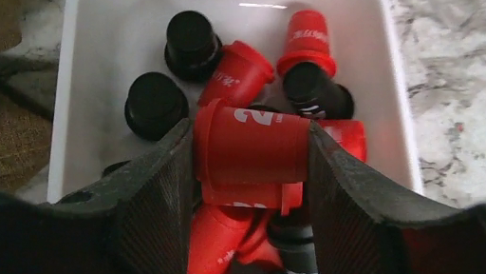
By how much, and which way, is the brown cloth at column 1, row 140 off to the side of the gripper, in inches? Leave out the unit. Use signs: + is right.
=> -4.3
